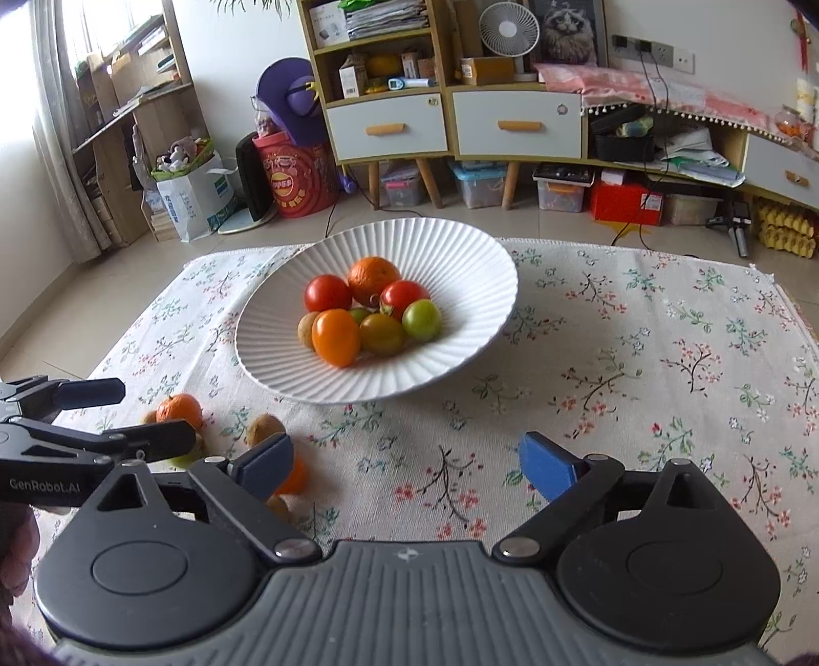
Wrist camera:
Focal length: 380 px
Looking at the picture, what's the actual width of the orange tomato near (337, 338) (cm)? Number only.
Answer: 3.2
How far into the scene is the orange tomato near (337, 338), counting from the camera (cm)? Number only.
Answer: 23.8
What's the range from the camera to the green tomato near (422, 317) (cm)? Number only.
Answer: 24.4
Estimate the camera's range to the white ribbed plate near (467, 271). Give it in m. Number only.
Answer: 0.287
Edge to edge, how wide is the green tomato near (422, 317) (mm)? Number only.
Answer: 26
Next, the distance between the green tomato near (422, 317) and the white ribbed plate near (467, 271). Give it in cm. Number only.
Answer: 6.9
